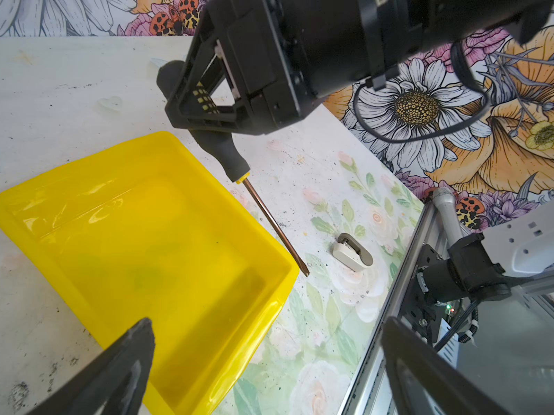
Operator: Between the yellow bin located at 146,251 and the surface at 22,193, what's the distance? Answer in a sentence.
Robot: The distance is about 12.3 centimetres.
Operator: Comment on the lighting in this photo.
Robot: The scene is brightly lit, with shiny highlights on the yellow plastic.
Operator: Give the depth of the surface at 510,341 relative to the camera. Answer in a sentence.
Robot: That's 49.2 centimetres.
Operator: Compute the depth of the surface at 252,331 in camera coordinates. Tell me briefly.
Robot: Maybe 22.4 centimetres.
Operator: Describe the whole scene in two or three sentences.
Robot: A shallow yellow tray sits empty on a pale tabletop with a faded floral pattern, with a screwdriver lying against its edge and a small white and dark object nearby. A black robot arm reaches in from the top, and part of another robotic device is visible at the right. Boldly drawn flowers in orange, pink and white decorate the surface behind the table.
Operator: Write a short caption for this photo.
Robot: A robot arm reaches over a floral tabletop with a yellow tray and a screwdriver.
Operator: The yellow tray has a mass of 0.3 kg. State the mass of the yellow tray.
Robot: 0.3 kg
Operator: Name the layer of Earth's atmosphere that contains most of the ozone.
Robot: The stratosphere
